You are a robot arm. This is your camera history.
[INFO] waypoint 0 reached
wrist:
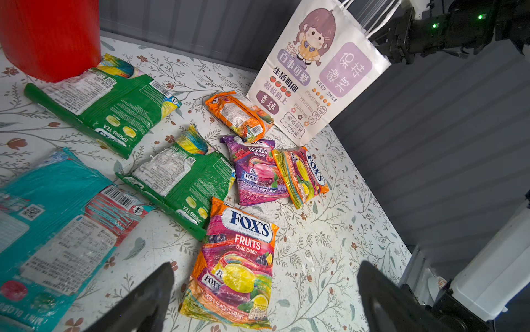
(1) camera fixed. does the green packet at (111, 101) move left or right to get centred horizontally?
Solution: right
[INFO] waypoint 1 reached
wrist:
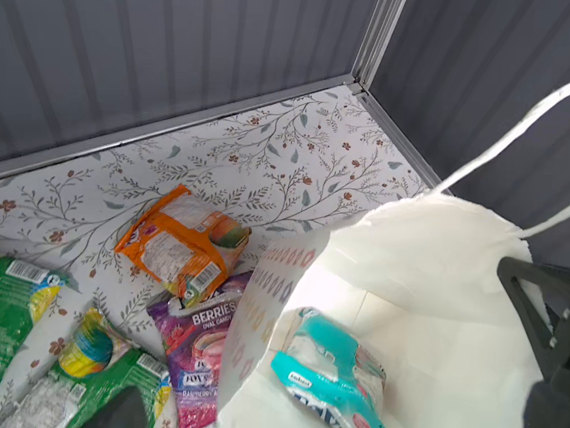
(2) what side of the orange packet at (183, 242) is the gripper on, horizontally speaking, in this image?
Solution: right
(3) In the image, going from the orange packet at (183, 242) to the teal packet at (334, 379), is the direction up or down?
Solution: down
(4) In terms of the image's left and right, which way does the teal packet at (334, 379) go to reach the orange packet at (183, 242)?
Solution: left
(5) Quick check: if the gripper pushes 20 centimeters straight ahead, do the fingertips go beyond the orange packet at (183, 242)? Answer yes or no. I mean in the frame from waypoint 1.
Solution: no
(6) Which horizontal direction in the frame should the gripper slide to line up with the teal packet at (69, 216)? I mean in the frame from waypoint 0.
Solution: left
